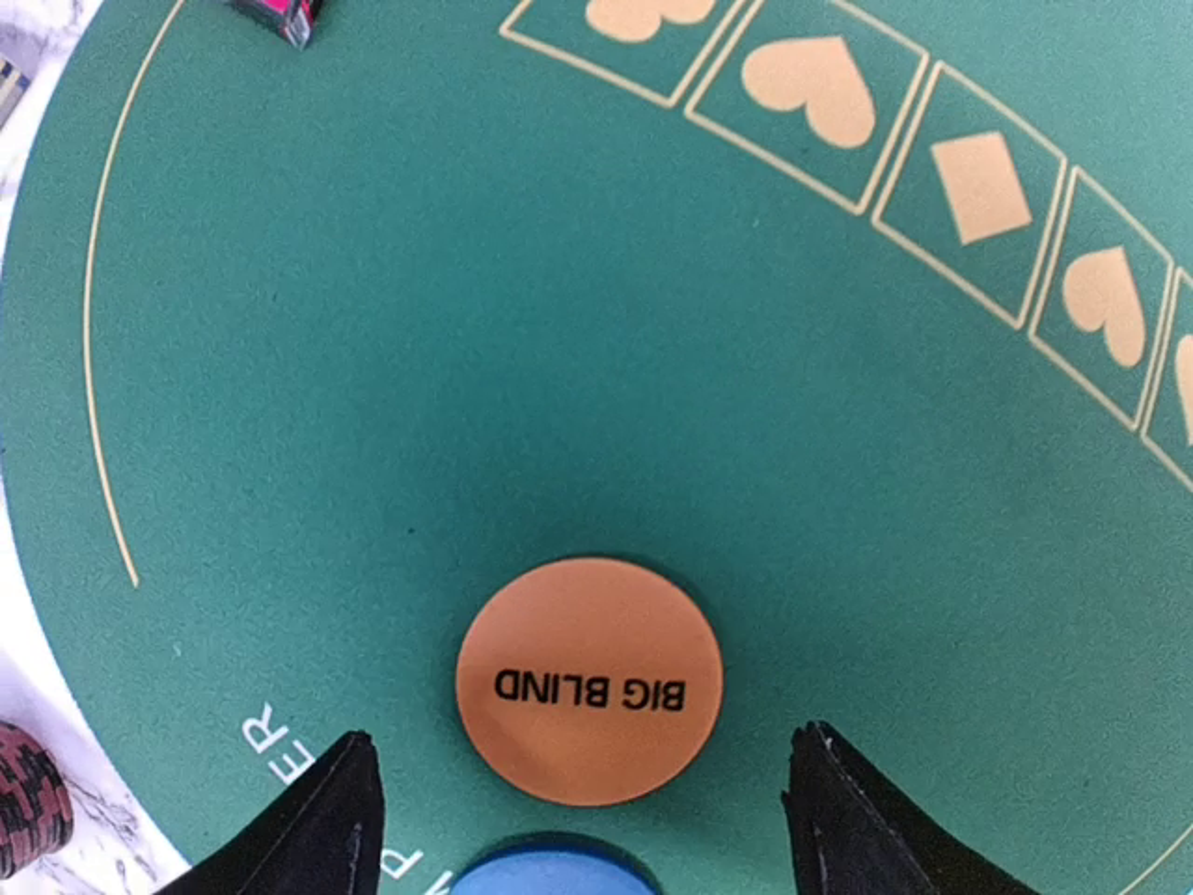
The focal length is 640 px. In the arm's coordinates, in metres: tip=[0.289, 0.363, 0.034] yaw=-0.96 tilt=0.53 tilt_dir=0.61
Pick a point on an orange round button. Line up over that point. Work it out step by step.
Orange round button: pixel (588, 681)
Where the gripper would land: (586, 729)
Gap right in the image ≈ 0.001 m
Gap up in the image ≈ 0.010 m
Image right, in the arm's axes = (cos(yaw), sin(yaw)) = (cos(-0.96), sin(-0.96)) = (0.574, -0.819)
Image up, in the arm's axes = (-sin(yaw), cos(yaw)) = (0.819, 0.574)
Move = gap right · image right + gap up · image up = 0.001 · (0.574, -0.819) + 0.010 · (0.819, 0.574) = (0.009, 0.005) m
Target = tip + move = (0.289, 0.363) + (0.009, 0.005) = (0.298, 0.368) m
Length of the move = √(0.009² + 0.005²) = 0.010 m
Already lined up (within 0.02 m)? 0.010 < 0.02, so yes
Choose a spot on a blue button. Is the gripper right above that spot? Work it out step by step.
Blue button: pixel (550, 873)
Where the gripper would land: (586, 729)
Gap right in the image ≈ -0.008 m
Gap up in the image ≈ -0.034 m
Image right, in the arm's axes = (cos(yaw), sin(yaw)) = (cos(-0.96), sin(-0.96)) = (0.574, -0.819)
Image up, in the arm's axes = (-sin(yaw), cos(yaw)) = (0.819, 0.574)
Move = gap right · image right + gap up · image up = -0.008 · (0.574, -0.819) + (-0.034) · (0.819, 0.574) = (-0.032, -0.013) m
Target = tip + move = (0.289, 0.363) + (-0.032, -0.013) = (0.257, 0.350) m
Length of the move = √((-0.032)² + (-0.013)²) = 0.035 m
Lined up (within 0.02 m)? 0.035 ≥ 0.02, so no
